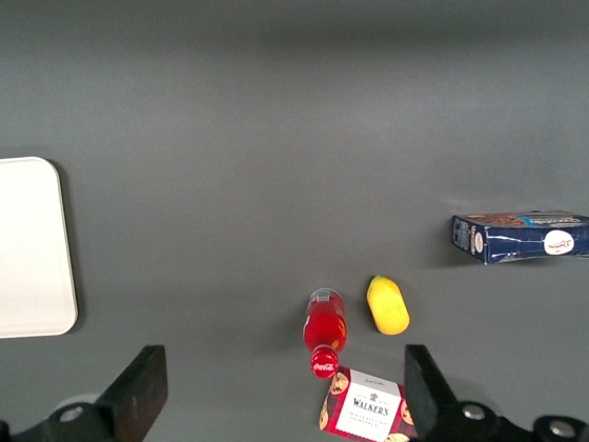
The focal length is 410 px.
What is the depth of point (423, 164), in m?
0.570
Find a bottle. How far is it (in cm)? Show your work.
Pixel: (324, 333)
Edge pixels: (303, 333), (346, 333)
Size in pixels = 346 - 303 = 43 px
Real size ≈ 5.2 cm
Distance = focal length * real size / size in pixels = 410 * 5.2 / 43 = 49.6 cm
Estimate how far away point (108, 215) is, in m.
0.588
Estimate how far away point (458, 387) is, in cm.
59.9
